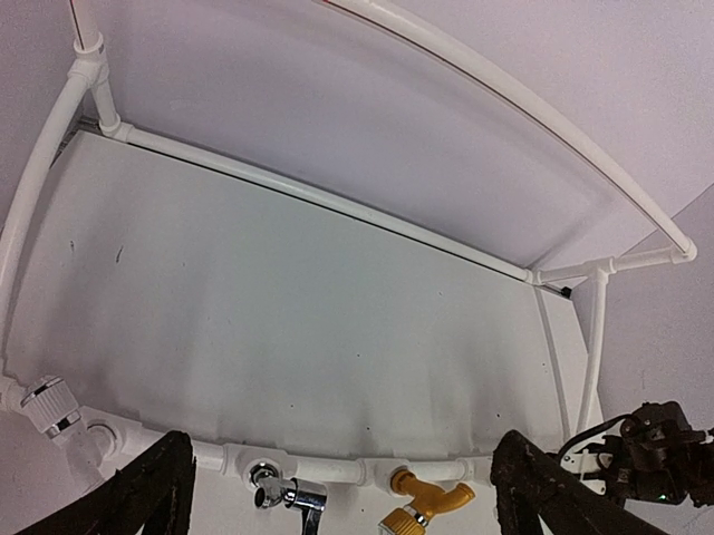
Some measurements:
<question>In the camera's view, should the gripper head left or right to get from the silver faucet at (306,496) to the yellow faucet at (432,501)?</question>
<answer>Right.</answer>
<question>Suppose the image is rotated so its left edge becomes the top edge. Would the silver faucet at (306,496) be below or above the yellow faucet at (432,501)?</question>
<answer>Above.</answer>
